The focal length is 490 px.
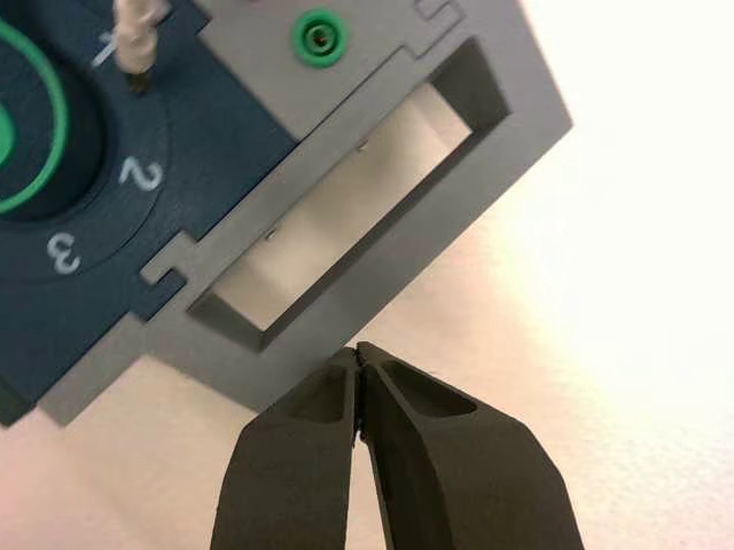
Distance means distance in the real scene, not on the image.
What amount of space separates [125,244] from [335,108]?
2.60 inches

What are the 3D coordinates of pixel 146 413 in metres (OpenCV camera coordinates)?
(-0.096, 0.060, 0.205)

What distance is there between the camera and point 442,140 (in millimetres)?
209

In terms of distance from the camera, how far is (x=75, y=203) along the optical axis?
0.119 m

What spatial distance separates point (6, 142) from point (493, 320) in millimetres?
190

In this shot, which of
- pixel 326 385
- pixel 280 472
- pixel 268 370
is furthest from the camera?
pixel 268 370

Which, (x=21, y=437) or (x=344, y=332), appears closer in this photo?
(x=344, y=332)

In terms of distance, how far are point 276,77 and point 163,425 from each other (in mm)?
158

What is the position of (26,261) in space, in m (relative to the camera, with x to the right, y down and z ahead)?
(-0.090, -0.003, 0.121)

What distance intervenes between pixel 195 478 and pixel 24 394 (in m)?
0.103

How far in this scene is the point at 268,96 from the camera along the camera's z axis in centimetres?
12.3

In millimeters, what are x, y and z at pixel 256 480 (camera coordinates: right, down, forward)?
(-16, 30, 70)

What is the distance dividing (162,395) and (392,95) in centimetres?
15.8

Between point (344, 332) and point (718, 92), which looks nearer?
point (344, 332)

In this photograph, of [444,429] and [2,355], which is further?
[2,355]

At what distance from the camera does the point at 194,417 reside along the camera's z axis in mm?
207

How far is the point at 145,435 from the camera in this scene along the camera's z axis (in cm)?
20.6

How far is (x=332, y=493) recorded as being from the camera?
70 mm

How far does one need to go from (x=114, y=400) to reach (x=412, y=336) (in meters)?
0.132

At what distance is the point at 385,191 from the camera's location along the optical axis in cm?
20.9

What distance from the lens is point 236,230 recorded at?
0.420ft

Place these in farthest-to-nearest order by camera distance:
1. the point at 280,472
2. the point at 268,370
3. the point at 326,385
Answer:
1. the point at 268,370
2. the point at 326,385
3. the point at 280,472

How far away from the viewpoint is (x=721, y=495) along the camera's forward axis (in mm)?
249
